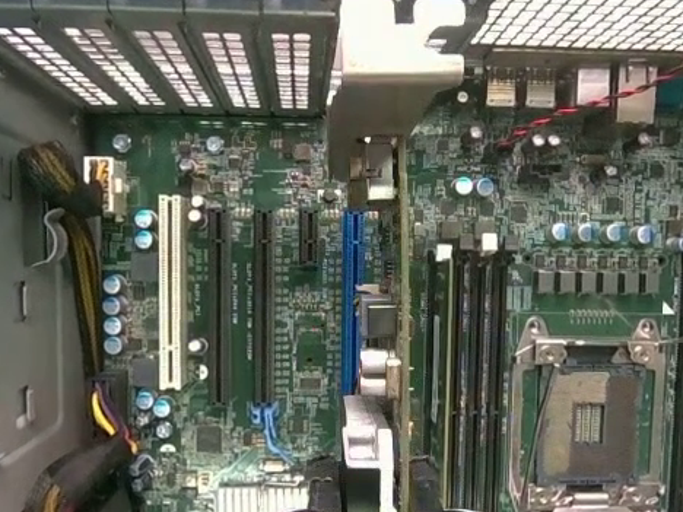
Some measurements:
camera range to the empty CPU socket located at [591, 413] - 27.9cm
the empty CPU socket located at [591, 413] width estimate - 7.4cm
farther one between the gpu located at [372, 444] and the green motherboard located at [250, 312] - the green motherboard
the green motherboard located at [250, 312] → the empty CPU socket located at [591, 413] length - 17.2cm
